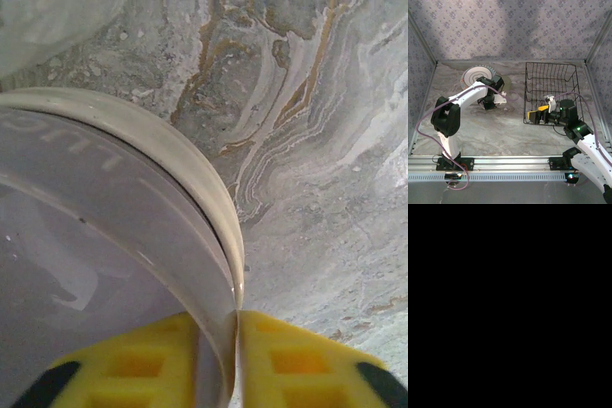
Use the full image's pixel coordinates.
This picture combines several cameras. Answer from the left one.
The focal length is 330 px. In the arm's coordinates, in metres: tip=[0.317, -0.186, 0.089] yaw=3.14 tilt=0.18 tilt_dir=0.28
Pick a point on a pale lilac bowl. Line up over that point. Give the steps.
Pale lilac bowl: pixel (66, 255)
Where the gripper would land: (217, 330)
Offset right in the image ≈ -0.064 m
Offset up in the image ≈ -0.002 m
Image right, in the arm's axes = (cos(yaw), sin(yaw)) = (cos(3.14), sin(3.14)) = (-1.000, 0.002)
Image up, in the arm's axes = (-sin(yaw), cos(yaw)) = (-0.002, -1.000)
Move = offset right * image right + offset up * image up = -0.064 * (-1.000, 0.002) + (-0.002) * (-0.002, -1.000) = (0.064, 0.002) m
Goal = tip + move = (0.317, -0.186) + (0.064, 0.002) = (0.381, -0.184) m
Length of the move = sqrt(0.064^2 + 0.002^2) = 0.064 m
Already lined up (within 0.02 m)? 0.064 >= 0.02, so no
